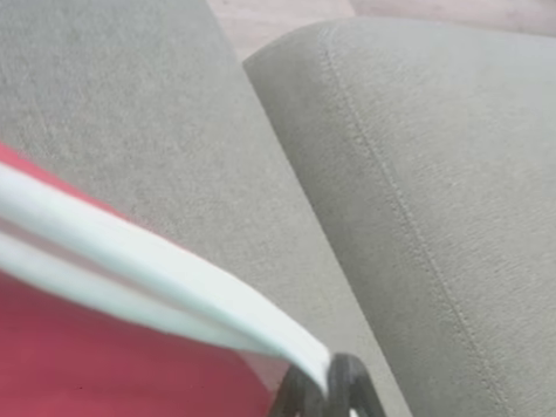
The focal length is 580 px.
the point at 270,104 vs the point at 310,412 nearer: the point at 310,412
deeper object, the point at 293,150 vs the point at 308,302: the point at 293,150
real distance the point at 270,104 to the point at 293,150: 4.5 centimeters
straight-line distance the point at 310,412 to the point at 315,314: 20.9 centimeters
depth at the point at 361,336: 31.4 centimeters
